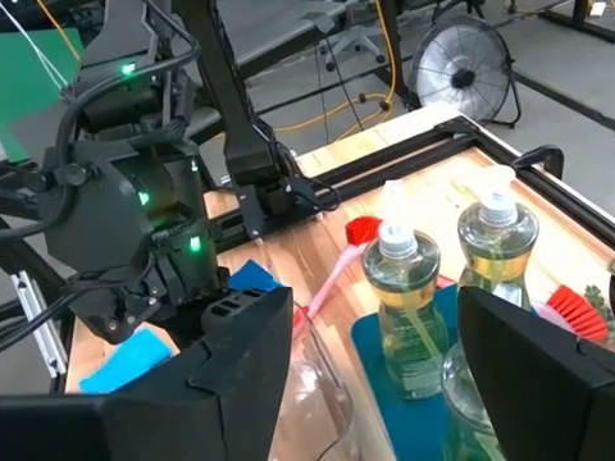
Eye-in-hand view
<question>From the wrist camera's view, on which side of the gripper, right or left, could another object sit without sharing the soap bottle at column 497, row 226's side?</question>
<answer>left</answer>
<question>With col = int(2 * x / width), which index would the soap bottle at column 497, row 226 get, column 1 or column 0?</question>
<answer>column 1</answer>
